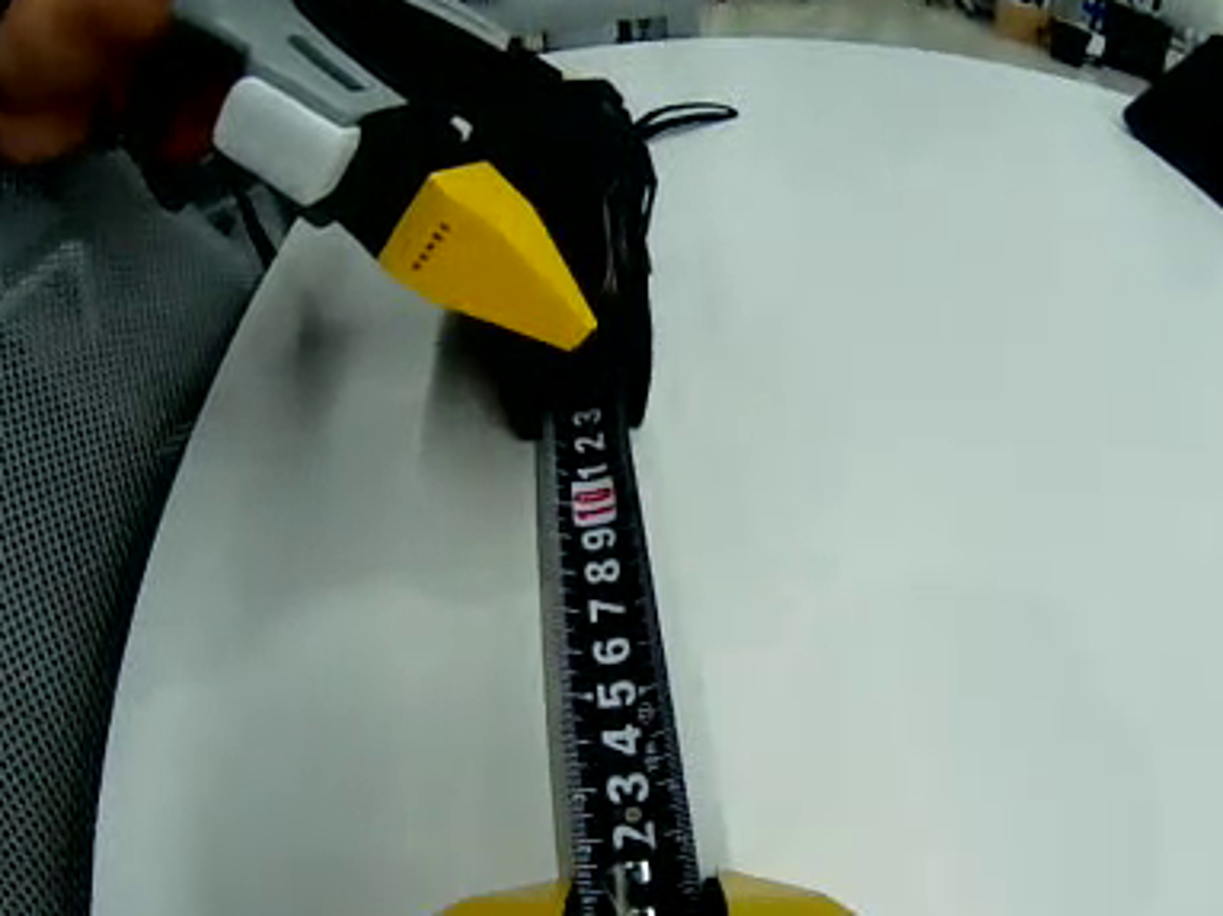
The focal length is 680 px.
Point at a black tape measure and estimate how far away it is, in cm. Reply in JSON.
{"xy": [630, 834], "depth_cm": 12.0}
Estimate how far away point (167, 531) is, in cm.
18.6
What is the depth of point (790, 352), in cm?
20.2
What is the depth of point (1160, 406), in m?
0.185
